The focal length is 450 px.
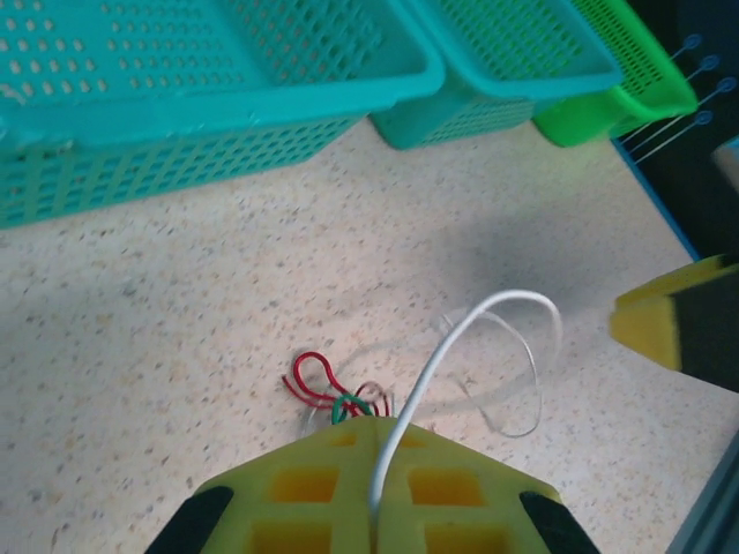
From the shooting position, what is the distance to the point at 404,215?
33.9 centimetres

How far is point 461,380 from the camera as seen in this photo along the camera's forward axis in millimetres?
293

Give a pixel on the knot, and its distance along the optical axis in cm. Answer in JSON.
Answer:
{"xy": [333, 387], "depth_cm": 24.5}

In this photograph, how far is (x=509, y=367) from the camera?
321 millimetres

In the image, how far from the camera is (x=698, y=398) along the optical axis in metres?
0.431

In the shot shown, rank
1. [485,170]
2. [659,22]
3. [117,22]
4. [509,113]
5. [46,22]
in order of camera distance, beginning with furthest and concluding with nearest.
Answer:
[659,22] → [485,170] → [509,113] → [117,22] → [46,22]

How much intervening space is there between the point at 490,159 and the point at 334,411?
0.307 metres

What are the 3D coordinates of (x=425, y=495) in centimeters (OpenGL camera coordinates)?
(0.9, -3.5, -7.1)

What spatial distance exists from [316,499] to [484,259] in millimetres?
312

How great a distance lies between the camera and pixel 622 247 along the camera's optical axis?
1.629 ft

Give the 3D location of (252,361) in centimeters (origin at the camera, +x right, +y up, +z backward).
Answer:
(-6.0, -4.4, -23.0)

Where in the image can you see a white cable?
(446,344)

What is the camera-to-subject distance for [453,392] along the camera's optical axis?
0.285 m

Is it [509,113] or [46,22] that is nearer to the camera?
[46,22]

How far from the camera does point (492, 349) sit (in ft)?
1.053

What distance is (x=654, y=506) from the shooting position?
330 millimetres

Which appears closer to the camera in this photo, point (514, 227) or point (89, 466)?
point (89, 466)

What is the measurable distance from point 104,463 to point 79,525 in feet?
0.073

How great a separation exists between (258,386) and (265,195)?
12.0cm
